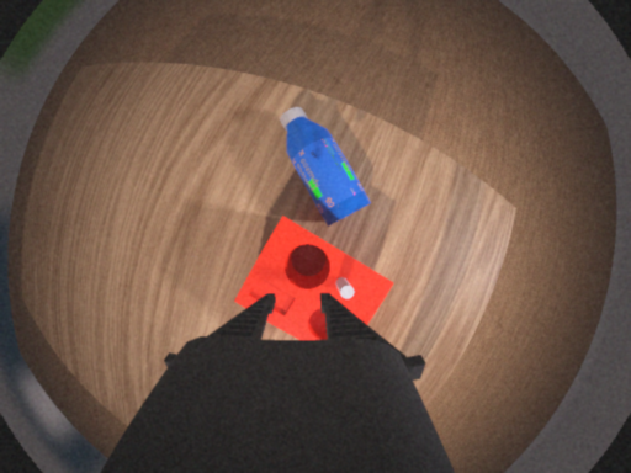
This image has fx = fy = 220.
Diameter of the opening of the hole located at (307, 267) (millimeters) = 41 mm
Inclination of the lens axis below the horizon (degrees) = 89°
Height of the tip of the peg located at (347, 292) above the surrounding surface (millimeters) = 34 mm
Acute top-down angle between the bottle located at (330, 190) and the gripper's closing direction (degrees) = 63°
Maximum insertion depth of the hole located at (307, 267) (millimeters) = 68 mm
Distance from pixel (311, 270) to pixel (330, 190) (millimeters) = 102 mm
